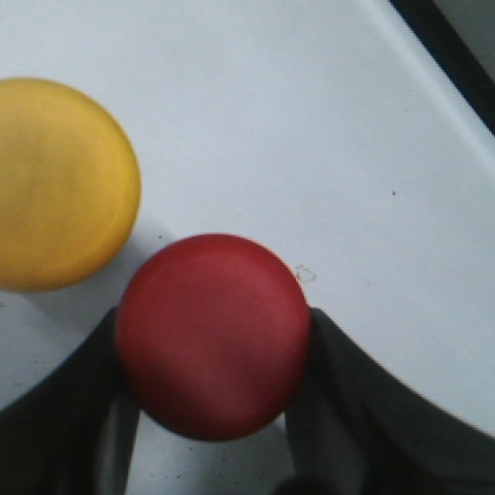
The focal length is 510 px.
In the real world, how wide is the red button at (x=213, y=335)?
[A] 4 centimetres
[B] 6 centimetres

A

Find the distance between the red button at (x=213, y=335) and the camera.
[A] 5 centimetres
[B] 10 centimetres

B

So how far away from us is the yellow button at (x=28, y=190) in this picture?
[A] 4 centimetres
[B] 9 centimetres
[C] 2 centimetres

B

